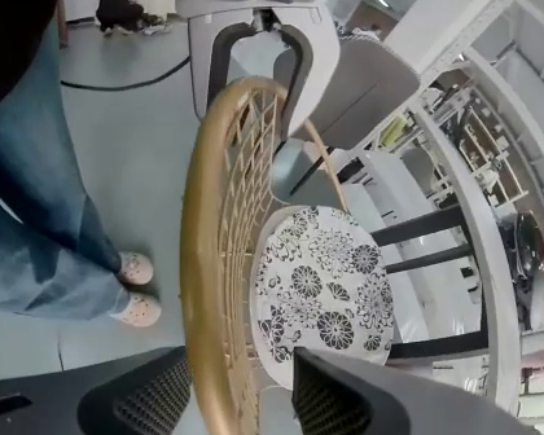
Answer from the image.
Q: If I'm looking through this camera, how far away is point (x=123, y=244) (m)? Leave out the unit.
A: 0.705
Q: distance point (x=311, y=386) and point (x=97, y=188)
Use m. Leave out the unit.
A: 1.130
Q: Can you measure point (x=194, y=126) to point (x=384, y=304) (m)? Leave out the unit.
A: 1.338
